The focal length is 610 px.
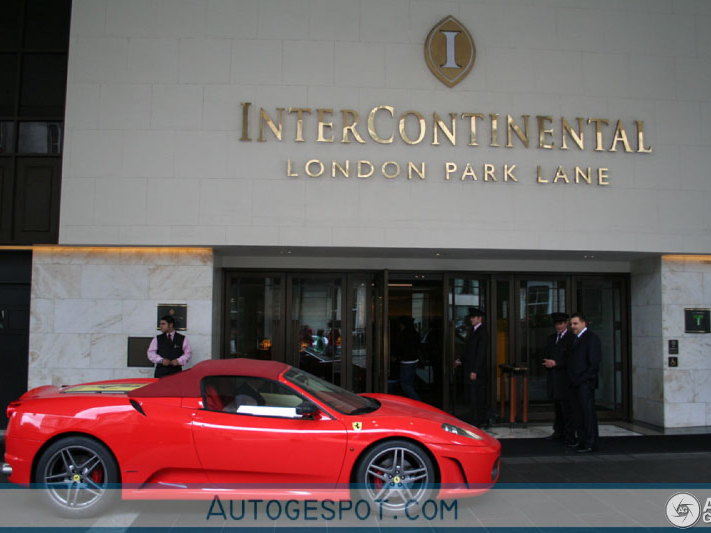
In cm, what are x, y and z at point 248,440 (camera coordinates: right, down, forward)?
(-84, 137, 477)

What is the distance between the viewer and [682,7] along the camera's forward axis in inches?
356

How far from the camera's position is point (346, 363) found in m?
9.47

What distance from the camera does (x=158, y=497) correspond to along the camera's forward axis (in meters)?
4.78

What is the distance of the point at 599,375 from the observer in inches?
395

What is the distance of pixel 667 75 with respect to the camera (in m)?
8.93

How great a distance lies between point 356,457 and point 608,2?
25.5 feet

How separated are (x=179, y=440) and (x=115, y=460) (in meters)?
0.55

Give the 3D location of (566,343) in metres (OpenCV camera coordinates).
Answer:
(2.82, 1.03, 8.09)

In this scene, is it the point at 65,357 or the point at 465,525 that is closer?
the point at 465,525

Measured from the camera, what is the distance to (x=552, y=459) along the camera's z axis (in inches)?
279

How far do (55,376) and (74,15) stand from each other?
5.00 metres

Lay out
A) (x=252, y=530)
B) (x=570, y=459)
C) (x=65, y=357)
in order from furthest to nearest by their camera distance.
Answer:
(x=65, y=357) > (x=570, y=459) > (x=252, y=530)

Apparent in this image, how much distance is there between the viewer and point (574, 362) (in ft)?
24.7

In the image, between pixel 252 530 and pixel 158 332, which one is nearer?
pixel 252 530

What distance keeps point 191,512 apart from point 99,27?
671cm

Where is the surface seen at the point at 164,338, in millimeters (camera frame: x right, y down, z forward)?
(-2533, 963, 8046)

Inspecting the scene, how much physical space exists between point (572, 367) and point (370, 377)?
3.17 m

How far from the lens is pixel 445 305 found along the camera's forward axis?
379 inches

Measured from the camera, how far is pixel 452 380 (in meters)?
9.60

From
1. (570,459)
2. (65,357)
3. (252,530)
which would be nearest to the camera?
(252,530)

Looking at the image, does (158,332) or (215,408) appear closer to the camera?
(215,408)

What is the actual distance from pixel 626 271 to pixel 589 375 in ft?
10.4
